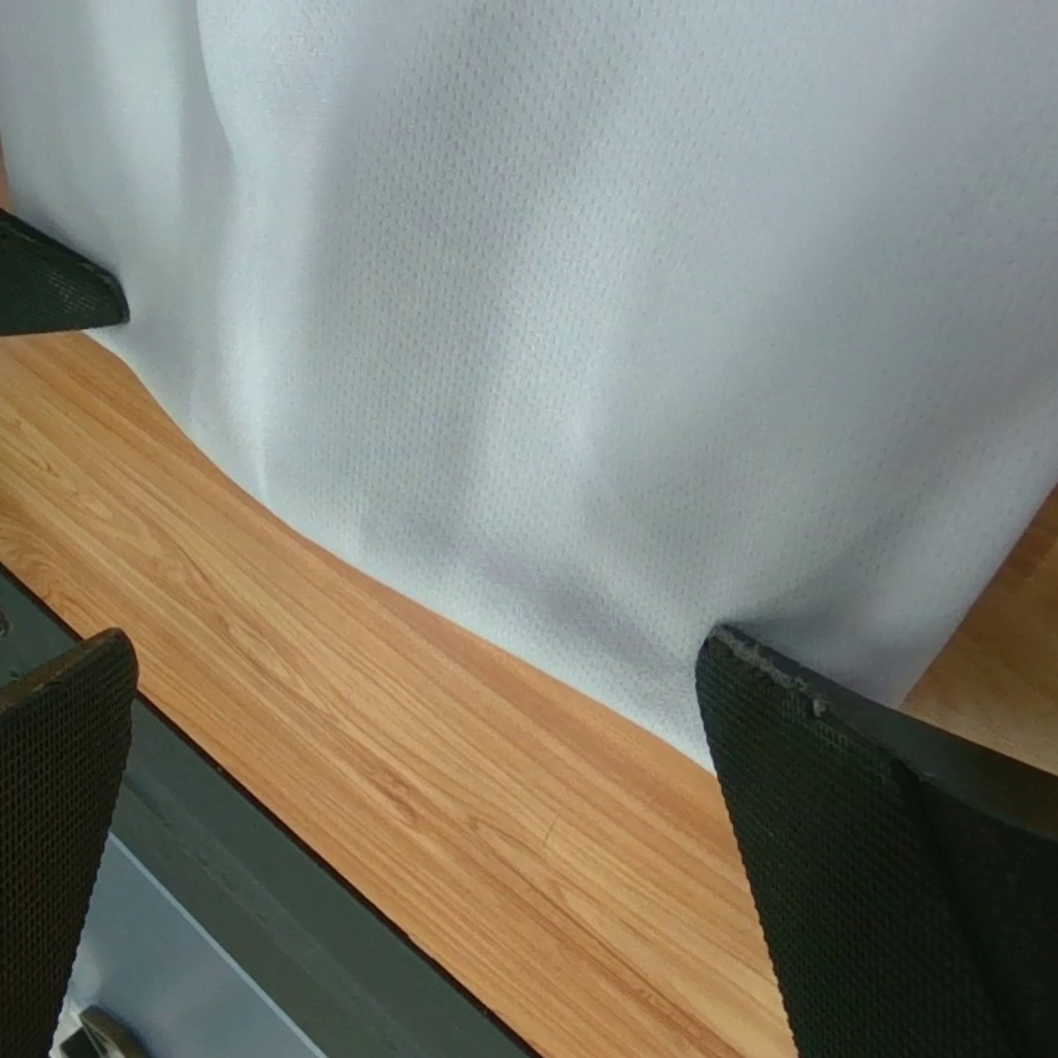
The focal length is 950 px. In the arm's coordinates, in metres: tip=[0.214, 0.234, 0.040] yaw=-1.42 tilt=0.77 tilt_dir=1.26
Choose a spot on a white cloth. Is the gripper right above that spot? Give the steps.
White cloth: pixel (653, 299)
Where the gripper would land: (525, 561)
Offset right in the image ≈ 0.019 m
Offset up in the image ≈ 0.052 m
Image right, in the arm's axes = (cos(yaw), sin(yaw)) = (cos(-1.42), sin(-1.42)) = (0.150, -0.989)
Image up, in the arm's axes = (-sin(yaw), cos(yaw)) = (0.989, 0.150)
Move = offset right × image right + offset up × image up = 0.019 × (0.150, -0.989) + 0.052 × (0.989, 0.150) = (0.054, -0.011) m
Goal = tip + move = (0.214, 0.234) + (0.054, -0.011) = (0.268, 0.223) m
Distance to move = √(0.054² + (-0.011)²) = 0.055 m
Lined up (within 0.02 m)? 0.055 ≥ 0.02, so no
